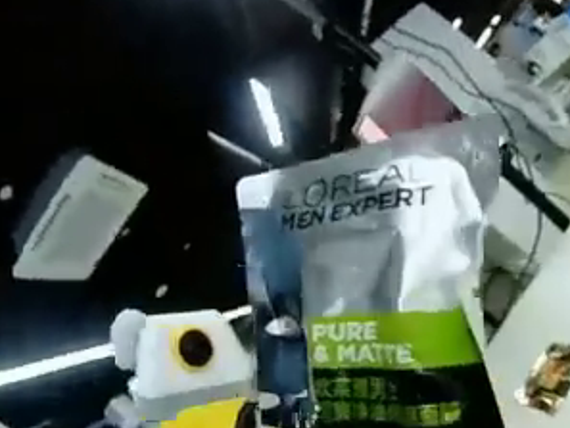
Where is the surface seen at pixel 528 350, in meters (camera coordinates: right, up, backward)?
(0.221, -0.131, -0.314)

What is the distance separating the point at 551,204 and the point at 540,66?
2792mm

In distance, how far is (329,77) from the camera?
0.67 metres

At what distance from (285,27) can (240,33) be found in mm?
193

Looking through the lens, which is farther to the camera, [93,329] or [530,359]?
[93,329]

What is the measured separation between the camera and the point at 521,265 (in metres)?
1.72

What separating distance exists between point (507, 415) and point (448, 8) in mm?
5402

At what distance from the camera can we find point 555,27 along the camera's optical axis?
90.61 inches

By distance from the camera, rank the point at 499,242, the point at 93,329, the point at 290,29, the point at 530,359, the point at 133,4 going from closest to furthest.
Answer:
the point at 530,359 < the point at 290,29 < the point at 499,242 < the point at 133,4 < the point at 93,329

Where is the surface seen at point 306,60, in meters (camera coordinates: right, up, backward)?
(0.024, 0.254, -0.647)

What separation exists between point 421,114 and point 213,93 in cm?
268.5

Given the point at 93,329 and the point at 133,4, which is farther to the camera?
the point at 93,329

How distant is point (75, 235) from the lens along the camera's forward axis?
2.69 meters

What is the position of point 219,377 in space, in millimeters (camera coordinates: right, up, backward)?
(-43, -93, -226)

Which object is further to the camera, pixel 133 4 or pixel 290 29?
pixel 133 4

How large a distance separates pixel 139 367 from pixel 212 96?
10.236ft

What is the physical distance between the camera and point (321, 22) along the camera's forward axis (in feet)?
1.63

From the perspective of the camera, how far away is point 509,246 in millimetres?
1714

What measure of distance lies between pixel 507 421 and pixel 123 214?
3117mm

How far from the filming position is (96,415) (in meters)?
4.68

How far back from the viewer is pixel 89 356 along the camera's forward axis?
418.2 centimetres

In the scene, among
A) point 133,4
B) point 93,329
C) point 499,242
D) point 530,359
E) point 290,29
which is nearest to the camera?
point 530,359

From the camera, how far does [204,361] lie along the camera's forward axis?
0.23 m
